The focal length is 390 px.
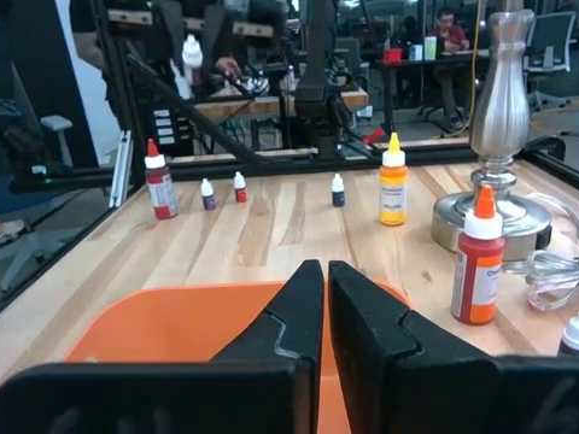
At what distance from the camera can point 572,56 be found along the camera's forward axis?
3.795m

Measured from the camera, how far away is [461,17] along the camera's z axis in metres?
3.276

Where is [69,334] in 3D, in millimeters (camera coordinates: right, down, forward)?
(-207, 111, 370)

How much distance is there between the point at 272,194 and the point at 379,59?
306.2 centimetres

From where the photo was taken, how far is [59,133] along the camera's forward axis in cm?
199.6

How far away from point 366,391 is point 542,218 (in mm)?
440

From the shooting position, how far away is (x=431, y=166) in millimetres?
723

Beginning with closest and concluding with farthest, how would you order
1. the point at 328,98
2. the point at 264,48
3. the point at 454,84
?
the point at 264,48
the point at 328,98
the point at 454,84

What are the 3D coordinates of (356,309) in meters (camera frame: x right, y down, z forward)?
(0.014, 0.019, 0.080)

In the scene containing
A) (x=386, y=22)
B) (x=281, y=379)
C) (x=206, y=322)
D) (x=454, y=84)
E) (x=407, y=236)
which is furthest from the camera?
(x=454, y=84)

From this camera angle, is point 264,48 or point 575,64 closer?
point 264,48

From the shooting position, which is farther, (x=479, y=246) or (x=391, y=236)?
(x=391, y=236)

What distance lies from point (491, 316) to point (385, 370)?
31.7cm

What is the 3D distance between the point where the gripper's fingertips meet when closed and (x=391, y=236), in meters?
0.401

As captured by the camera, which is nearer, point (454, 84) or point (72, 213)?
point (72, 213)

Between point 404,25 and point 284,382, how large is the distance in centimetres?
379.9

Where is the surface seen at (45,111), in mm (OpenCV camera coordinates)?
(-1433, -620, 2303)

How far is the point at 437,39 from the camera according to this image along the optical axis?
3.320m

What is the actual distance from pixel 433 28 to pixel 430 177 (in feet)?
10.528

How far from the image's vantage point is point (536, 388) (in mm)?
35

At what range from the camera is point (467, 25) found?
329.7cm

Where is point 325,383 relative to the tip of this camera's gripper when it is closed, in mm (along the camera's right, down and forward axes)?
(14, 103, 175)

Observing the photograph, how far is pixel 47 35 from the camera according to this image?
222.0 centimetres

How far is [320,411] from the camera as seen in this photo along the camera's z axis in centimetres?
26.6

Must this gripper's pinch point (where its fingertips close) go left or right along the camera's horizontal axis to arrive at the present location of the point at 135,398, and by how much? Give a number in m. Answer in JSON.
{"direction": "left", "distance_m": 0.026}

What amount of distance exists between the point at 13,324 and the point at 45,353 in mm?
72

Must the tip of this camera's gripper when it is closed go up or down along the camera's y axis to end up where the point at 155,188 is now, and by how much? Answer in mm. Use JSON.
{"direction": "up", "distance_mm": 60}
